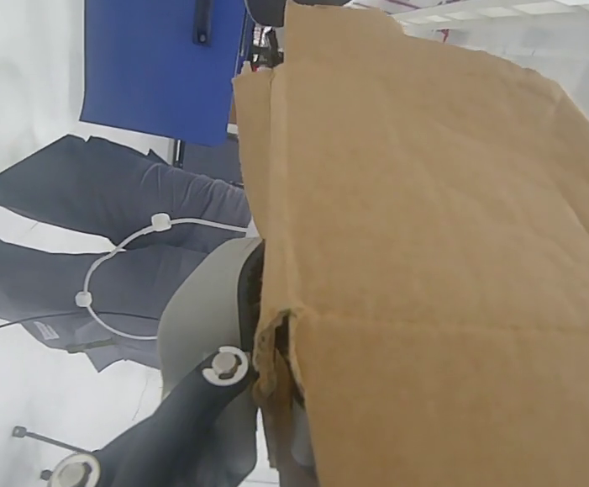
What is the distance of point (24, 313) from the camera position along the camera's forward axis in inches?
29.50

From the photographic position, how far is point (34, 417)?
1.946m

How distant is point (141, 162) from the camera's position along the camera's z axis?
0.866 m

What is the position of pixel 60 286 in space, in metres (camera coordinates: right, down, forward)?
(-0.458, 0.082, 0.760)

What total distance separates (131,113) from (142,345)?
44.5 cm

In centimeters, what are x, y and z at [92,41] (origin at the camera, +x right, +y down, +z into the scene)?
(-25.8, -25.8, 51.6)

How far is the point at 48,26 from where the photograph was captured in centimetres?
39.1

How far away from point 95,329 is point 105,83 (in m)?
0.467

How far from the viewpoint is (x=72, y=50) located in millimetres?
456

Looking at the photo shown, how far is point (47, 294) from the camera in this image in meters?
0.753

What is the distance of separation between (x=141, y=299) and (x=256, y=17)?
67.0 cm

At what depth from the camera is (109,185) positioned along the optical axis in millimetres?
822

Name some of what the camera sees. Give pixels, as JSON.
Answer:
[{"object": "carton", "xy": [494, 304]}]

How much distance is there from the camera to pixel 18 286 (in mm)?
749
